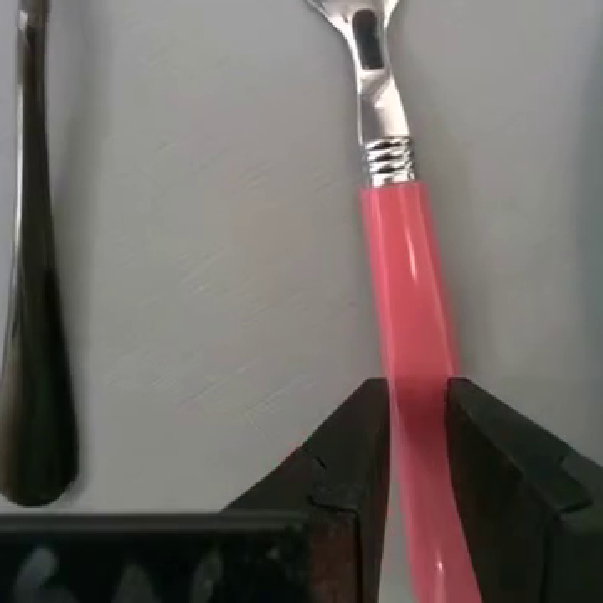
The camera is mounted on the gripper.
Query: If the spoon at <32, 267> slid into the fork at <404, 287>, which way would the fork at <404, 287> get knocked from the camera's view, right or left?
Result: right
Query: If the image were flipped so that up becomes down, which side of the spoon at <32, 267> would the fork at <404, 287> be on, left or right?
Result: right
